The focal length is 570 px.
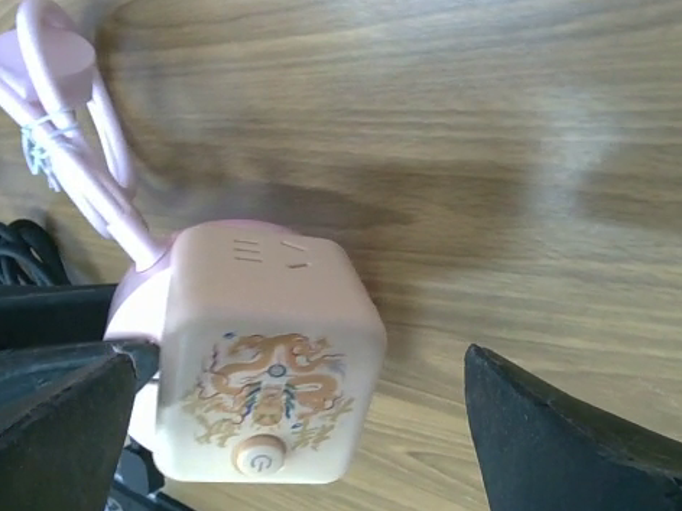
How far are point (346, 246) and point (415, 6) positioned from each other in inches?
3.71

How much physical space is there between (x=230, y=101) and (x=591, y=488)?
0.192m

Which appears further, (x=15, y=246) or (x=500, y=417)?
(x=15, y=246)

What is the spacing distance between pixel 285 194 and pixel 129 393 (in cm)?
11.5

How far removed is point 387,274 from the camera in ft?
0.743

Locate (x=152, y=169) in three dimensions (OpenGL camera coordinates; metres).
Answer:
(-0.092, 0.042, -0.278)

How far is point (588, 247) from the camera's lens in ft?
0.576

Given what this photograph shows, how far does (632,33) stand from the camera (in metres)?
0.143

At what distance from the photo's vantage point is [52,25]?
20.9 cm

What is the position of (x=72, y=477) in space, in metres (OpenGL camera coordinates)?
(-0.054, -0.044, -0.109)

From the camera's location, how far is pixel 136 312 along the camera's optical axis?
0.184 m

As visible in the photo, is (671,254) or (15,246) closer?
(671,254)

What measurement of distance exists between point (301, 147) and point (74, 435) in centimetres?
13.9

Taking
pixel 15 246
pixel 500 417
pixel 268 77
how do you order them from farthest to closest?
1. pixel 15 246
2. pixel 268 77
3. pixel 500 417

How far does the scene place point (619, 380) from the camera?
192 mm

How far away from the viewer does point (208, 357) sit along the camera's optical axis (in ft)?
0.457

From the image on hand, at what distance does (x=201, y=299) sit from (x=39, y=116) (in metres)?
0.105

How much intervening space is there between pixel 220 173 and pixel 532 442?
0.613ft

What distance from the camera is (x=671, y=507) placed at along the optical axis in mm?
63

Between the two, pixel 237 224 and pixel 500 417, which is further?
pixel 237 224

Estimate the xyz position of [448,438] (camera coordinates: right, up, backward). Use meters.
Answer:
(0.048, -0.083, -0.255)

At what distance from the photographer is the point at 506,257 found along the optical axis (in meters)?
0.193

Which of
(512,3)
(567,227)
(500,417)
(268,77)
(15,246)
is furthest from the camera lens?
(15,246)
